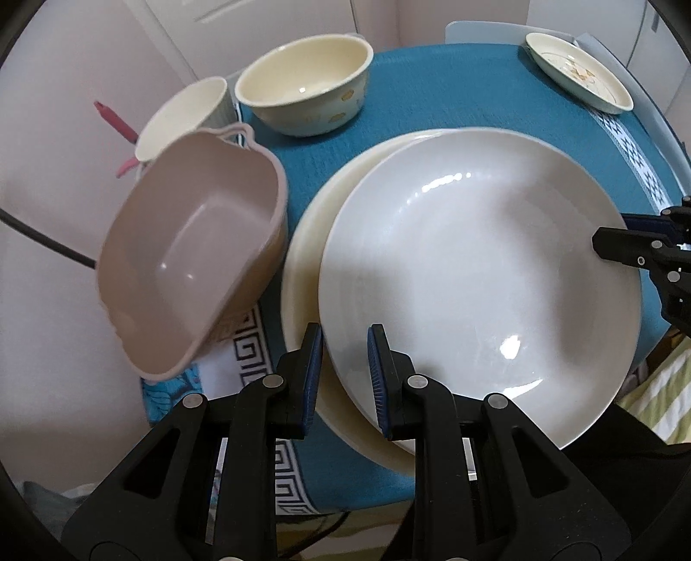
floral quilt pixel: No floral quilt visible.
distance between pixel (569, 277) and the large white plate at (480, 276) (m): 0.070
sensor-to-pixel (300, 414) distance (m): 0.067
